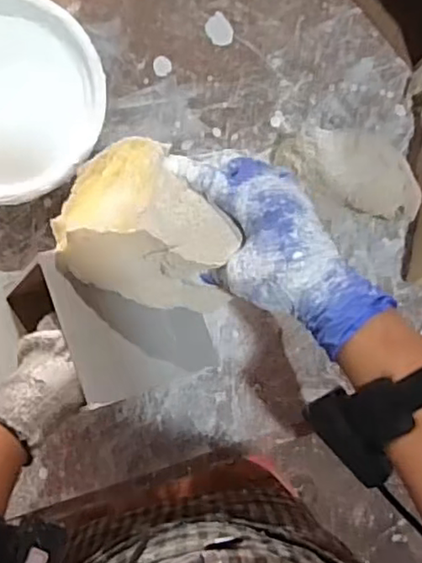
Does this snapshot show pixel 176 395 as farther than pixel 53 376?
Yes

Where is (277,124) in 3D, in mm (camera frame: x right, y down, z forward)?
(60, -141, 601)

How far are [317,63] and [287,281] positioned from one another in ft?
0.98

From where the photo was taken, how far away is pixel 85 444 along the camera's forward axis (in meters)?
0.54

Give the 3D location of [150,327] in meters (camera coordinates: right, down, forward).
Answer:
(-0.044, 0.034, 0.445)

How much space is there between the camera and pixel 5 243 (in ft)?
1.84

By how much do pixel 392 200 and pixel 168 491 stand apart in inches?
27.86

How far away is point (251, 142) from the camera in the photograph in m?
0.60

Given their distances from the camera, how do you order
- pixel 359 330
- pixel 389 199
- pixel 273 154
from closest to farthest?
1. pixel 359 330
2. pixel 389 199
3. pixel 273 154

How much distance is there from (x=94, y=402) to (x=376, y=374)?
0.598 feet

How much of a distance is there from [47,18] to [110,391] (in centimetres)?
31.9

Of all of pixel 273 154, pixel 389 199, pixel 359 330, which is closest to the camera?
pixel 359 330

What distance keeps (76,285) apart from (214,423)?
0.674ft

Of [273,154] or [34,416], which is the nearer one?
[34,416]

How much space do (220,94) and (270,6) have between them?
92mm

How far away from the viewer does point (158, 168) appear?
1.314 ft

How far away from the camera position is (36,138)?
0.55 metres

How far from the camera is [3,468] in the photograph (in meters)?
0.38

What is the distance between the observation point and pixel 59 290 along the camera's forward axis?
1.362ft

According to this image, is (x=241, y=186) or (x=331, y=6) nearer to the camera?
(x=241, y=186)

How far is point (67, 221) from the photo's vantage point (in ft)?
1.33

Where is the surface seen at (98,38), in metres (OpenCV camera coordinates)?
(-0.103, -0.218, 0.594)

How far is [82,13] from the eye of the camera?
1.955 ft
